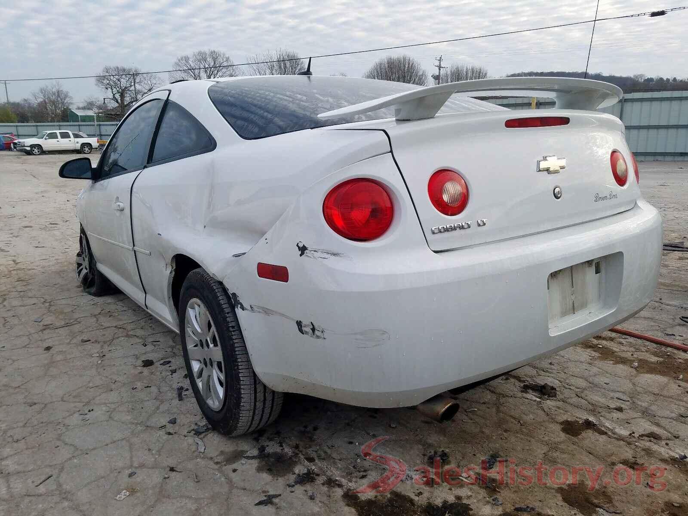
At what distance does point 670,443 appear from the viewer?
7.01 feet

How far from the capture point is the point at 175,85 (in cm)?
289

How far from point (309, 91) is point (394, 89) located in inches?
21.4

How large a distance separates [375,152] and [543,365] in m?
1.86

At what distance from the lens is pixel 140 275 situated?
296 centimetres

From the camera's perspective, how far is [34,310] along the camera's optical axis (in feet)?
13.3

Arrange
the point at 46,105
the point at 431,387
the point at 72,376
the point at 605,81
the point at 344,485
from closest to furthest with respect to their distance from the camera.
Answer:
the point at 431,387
the point at 344,485
the point at 605,81
the point at 72,376
the point at 46,105

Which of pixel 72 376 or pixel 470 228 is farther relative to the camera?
pixel 72 376

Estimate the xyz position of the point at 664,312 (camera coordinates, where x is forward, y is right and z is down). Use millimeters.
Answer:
(3627, 2216, 379)

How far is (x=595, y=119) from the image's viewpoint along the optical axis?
7.00 ft

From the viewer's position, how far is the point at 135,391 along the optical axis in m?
2.71

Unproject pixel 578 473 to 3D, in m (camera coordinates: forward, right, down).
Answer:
(1.97, 0.88, 0.81)

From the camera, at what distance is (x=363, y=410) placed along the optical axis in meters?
2.48

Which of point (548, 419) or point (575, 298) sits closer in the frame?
point (575, 298)

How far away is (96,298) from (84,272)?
29 centimetres

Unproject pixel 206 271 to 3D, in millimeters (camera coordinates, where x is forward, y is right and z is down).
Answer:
(2146, -564, 55)

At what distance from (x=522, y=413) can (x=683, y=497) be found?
0.70 metres

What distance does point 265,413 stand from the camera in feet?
6.97

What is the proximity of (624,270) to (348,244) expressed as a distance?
3.80 ft

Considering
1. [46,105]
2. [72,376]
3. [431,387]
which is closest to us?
[431,387]

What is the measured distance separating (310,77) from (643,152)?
20493 millimetres

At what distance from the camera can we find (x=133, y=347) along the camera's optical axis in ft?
10.8

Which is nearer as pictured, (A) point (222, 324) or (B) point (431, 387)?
(B) point (431, 387)
